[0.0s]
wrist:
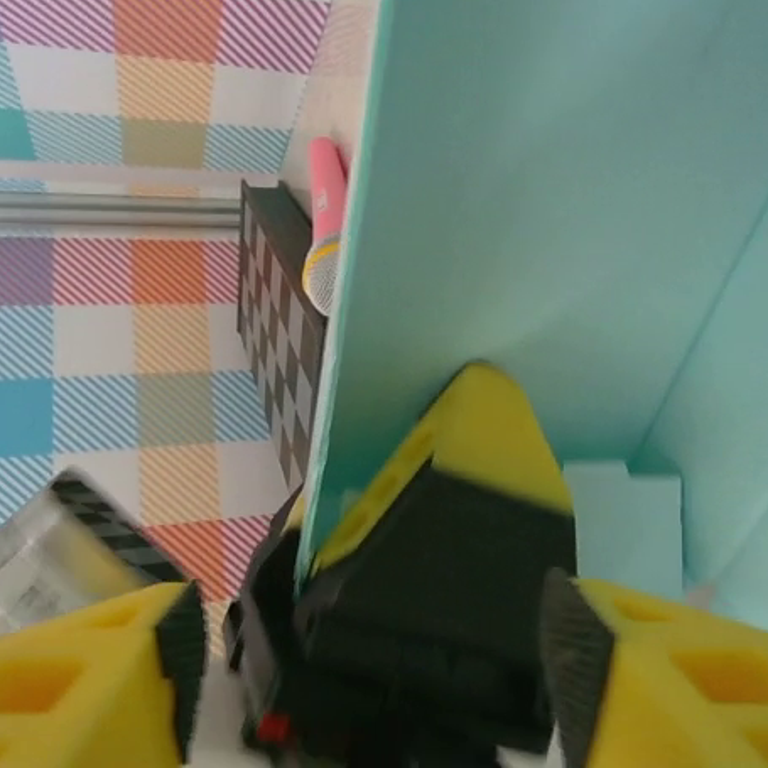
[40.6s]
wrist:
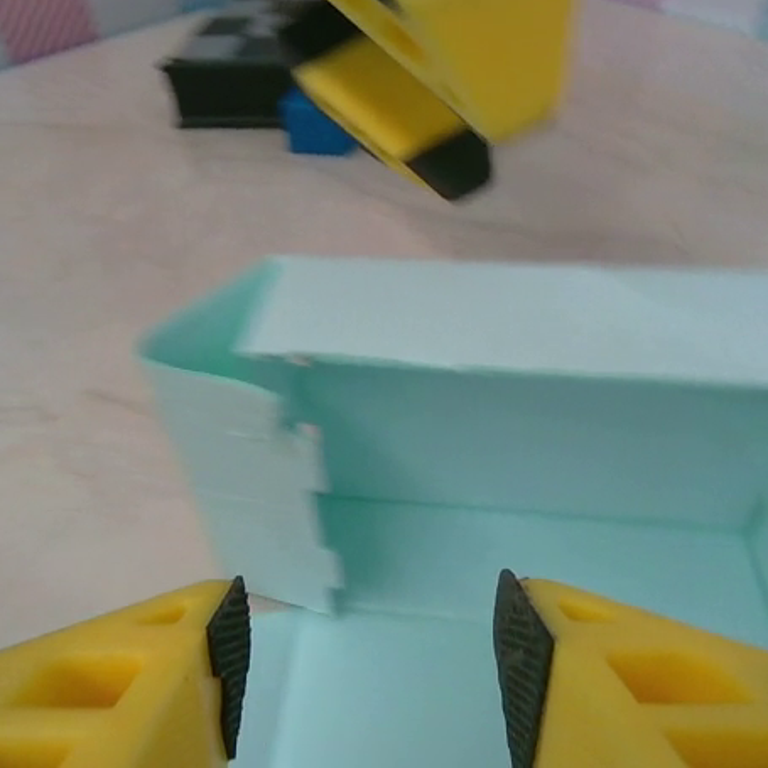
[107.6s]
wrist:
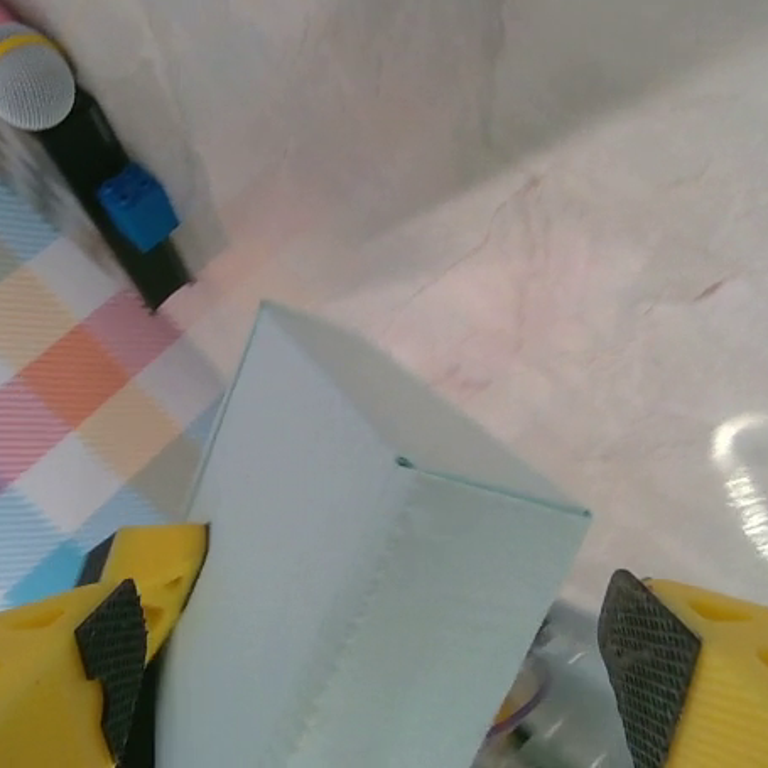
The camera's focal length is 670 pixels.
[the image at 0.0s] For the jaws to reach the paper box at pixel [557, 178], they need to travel 41mm right, 45mm up and 81mm forward.
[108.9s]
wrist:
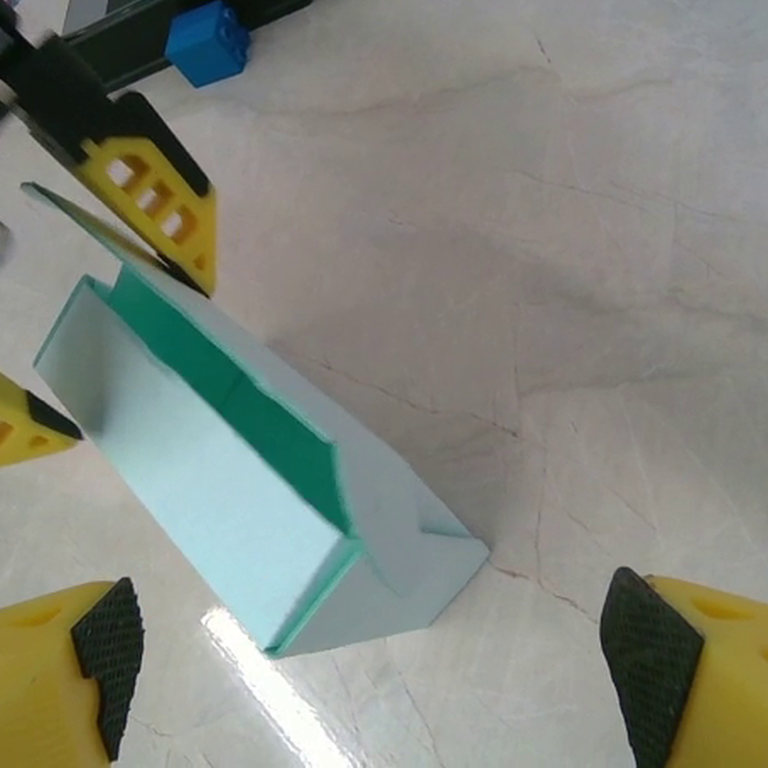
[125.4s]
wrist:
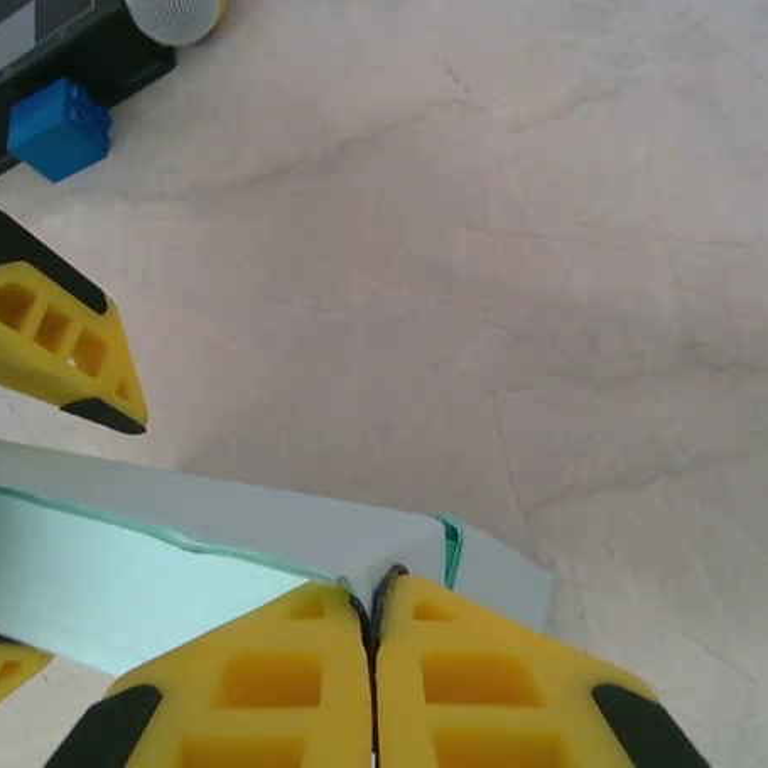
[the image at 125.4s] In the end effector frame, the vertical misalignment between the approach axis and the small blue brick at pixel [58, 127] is 33mm up.
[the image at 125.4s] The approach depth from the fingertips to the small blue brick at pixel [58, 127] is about 287mm.
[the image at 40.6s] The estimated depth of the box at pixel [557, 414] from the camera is 190mm.
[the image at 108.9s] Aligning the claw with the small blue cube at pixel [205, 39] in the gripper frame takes 101mm left and 73mm up.
